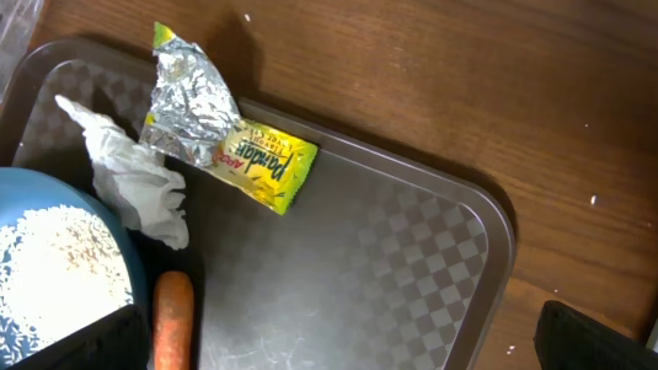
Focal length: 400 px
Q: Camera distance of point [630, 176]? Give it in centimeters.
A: The camera is 27.7 cm from point [630, 176].
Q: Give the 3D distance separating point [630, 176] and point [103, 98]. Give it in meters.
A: I'd say 0.403 m.
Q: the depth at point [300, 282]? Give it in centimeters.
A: 29.9 cm, roughly.
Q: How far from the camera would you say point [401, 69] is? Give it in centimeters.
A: It's about 30.0 cm away.
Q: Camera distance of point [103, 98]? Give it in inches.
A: The camera is 12.8 in from point [103, 98].
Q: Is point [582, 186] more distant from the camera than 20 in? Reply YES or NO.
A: NO
